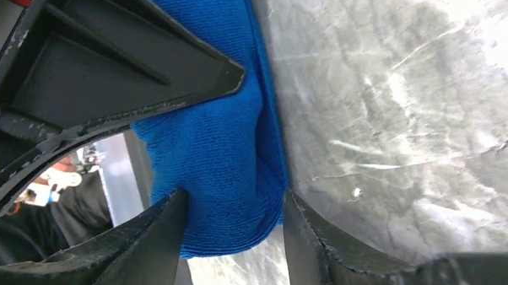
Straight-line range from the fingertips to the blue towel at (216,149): 0.024 m.
